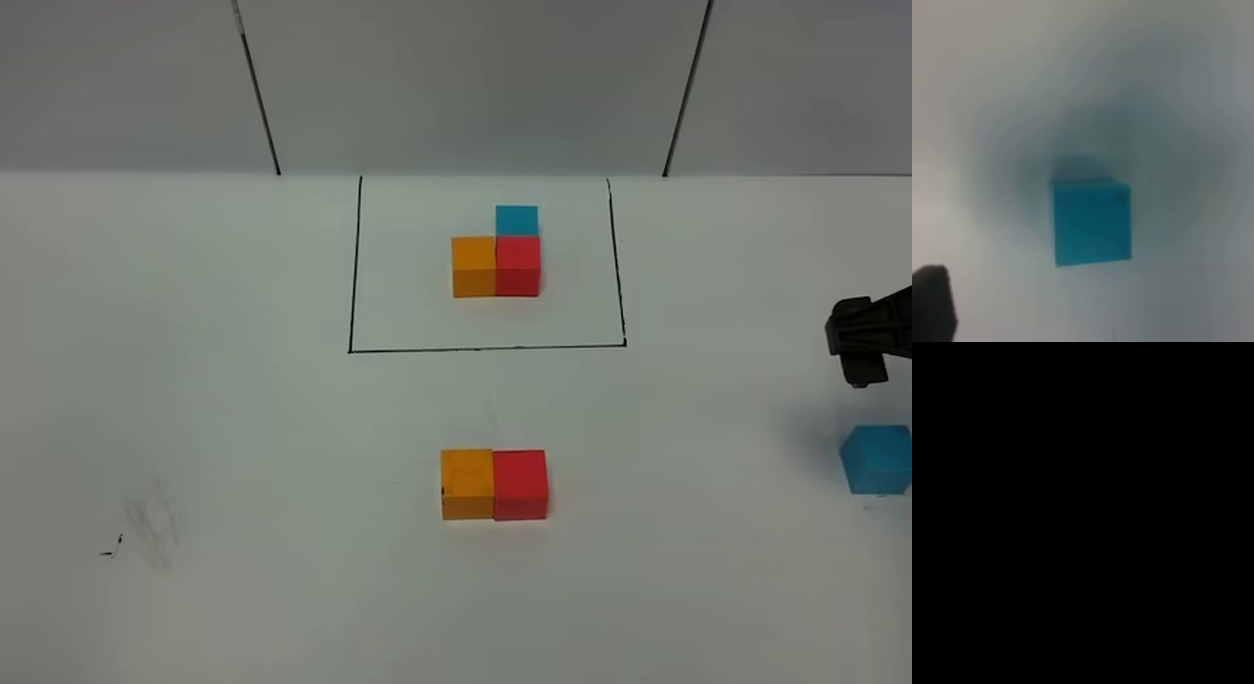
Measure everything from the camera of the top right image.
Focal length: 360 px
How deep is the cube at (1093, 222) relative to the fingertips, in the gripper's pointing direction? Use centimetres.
Roughly 9.6 centimetres.

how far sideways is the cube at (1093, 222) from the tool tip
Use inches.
0.4 inches left, roughly.

